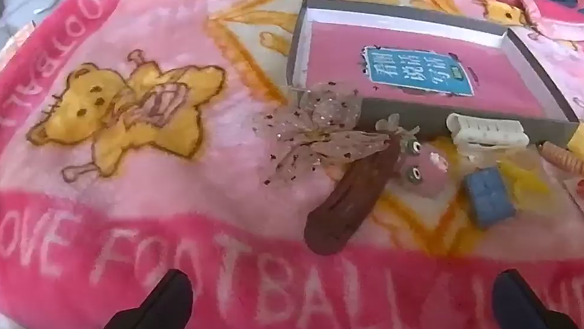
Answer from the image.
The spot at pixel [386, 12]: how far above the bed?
Roughly 0.019 m
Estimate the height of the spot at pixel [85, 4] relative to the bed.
Roughly 0.043 m
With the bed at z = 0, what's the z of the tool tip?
Roughly 0.099 m
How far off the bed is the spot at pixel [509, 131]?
Roughly 0.031 m
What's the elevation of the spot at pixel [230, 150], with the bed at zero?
Roughly 0.000 m
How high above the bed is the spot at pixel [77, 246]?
Roughly 0.000 m
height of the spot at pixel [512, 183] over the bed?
Roughly 0.021 m
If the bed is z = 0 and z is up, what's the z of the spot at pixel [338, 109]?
Roughly 0.035 m
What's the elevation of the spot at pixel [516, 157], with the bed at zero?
Roughly 0.022 m
